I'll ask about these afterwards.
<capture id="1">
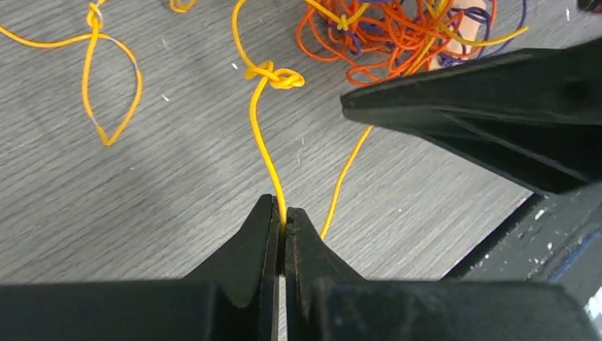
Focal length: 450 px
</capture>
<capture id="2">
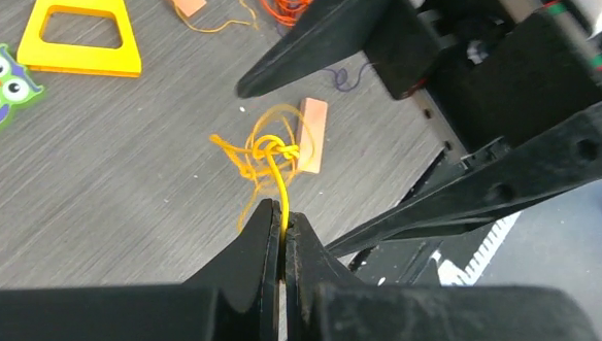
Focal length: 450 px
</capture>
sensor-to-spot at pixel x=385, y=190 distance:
494 mm
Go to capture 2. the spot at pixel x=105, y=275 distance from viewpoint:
372 mm
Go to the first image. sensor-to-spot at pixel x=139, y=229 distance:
190 mm
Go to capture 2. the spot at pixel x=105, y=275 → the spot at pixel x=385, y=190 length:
292 mm
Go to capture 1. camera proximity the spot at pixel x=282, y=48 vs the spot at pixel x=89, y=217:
the spot at pixel x=89, y=217
